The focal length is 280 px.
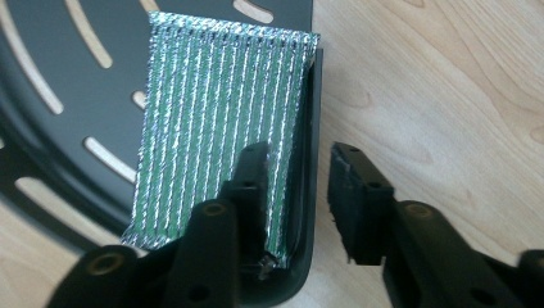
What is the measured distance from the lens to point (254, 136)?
129mm

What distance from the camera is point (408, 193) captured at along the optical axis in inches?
6.61

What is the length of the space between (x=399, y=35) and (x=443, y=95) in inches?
1.74

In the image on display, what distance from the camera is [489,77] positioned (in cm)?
16.4

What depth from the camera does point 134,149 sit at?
6.51 inches

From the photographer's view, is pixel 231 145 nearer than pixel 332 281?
Yes

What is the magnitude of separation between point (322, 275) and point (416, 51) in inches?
5.71

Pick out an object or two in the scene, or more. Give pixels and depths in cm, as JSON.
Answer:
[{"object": "ribbed sponge", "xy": [221, 122], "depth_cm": 13.0}]

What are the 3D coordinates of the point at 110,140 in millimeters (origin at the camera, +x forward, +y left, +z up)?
(165, 95, 8)

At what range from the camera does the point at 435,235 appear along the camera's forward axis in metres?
0.062

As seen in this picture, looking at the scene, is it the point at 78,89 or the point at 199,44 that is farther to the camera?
the point at 78,89

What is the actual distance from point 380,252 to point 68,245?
0.136 metres

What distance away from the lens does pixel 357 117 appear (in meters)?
0.165

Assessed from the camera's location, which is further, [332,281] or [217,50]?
[332,281]

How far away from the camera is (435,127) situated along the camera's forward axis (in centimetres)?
16.6

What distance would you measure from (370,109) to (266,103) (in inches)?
2.81

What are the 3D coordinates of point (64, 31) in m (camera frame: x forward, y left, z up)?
(0.162, 0.121, 0.072)

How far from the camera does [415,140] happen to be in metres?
0.166
